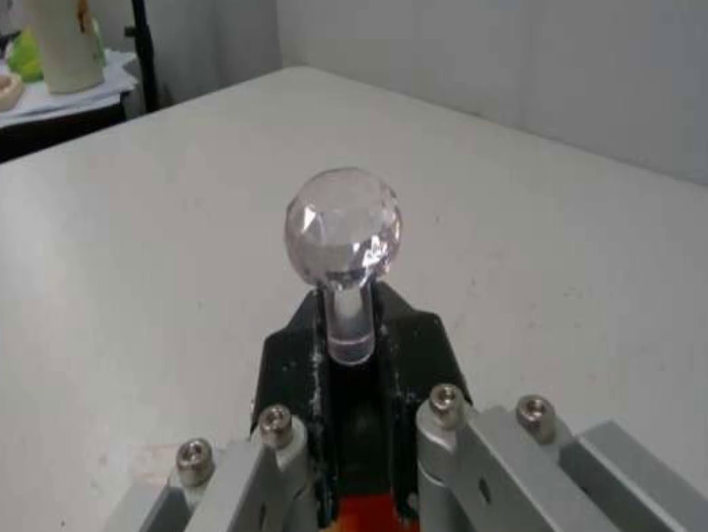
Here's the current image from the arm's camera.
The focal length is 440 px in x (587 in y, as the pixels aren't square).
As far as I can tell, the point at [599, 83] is 34 centimeters from the camera.
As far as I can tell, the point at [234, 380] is 21 centimeters from the camera.
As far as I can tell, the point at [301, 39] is 57 centimeters from the camera.
